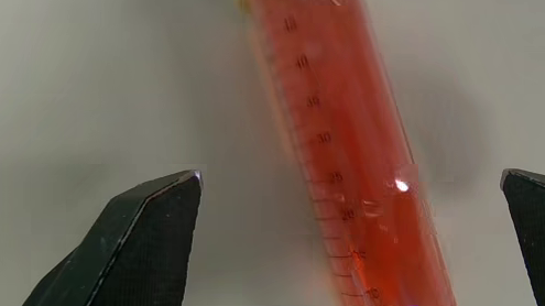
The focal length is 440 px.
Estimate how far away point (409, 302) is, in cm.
10.6
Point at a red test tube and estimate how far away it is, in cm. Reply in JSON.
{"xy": [346, 157], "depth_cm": 10.5}
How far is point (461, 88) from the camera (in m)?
0.121
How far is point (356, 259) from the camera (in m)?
0.108
